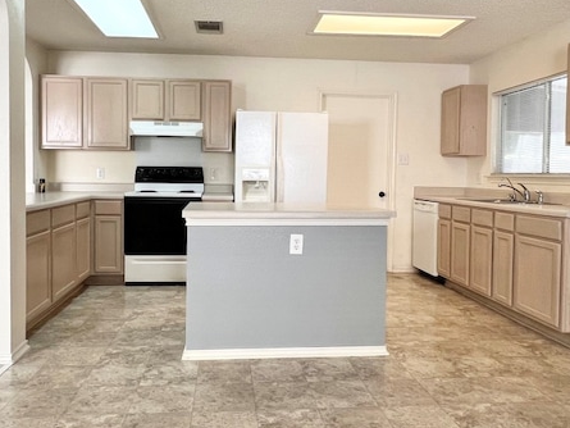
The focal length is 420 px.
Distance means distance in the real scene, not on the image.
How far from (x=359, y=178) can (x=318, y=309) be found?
8.52 ft

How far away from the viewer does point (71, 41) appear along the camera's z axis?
13.4 ft

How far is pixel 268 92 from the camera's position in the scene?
4.69 meters

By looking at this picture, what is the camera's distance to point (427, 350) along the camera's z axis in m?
2.82

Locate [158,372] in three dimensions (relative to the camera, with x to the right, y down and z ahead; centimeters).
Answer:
(-71, 88, 239)

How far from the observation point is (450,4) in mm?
3155

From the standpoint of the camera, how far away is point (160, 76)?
4.51 m

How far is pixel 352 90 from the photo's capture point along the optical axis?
4793 mm

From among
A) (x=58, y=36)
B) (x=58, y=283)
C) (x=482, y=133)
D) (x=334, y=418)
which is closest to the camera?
(x=334, y=418)

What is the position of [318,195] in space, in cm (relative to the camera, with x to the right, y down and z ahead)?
(32, -19, 416)

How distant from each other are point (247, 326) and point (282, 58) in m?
3.18

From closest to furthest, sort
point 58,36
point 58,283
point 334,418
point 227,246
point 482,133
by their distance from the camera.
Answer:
1. point 334,418
2. point 227,246
3. point 58,283
4. point 58,36
5. point 482,133

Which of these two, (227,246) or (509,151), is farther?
(509,151)

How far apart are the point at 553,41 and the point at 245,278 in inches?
131

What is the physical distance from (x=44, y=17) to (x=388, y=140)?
12.1 ft

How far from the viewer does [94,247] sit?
412 centimetres

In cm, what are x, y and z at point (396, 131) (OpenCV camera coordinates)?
(128, -96, 491)

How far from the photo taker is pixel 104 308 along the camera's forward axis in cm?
350

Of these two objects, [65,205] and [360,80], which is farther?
[360,80]

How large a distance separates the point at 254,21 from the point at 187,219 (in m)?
1.98

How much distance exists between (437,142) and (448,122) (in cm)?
29

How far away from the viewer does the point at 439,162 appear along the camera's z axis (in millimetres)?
5000
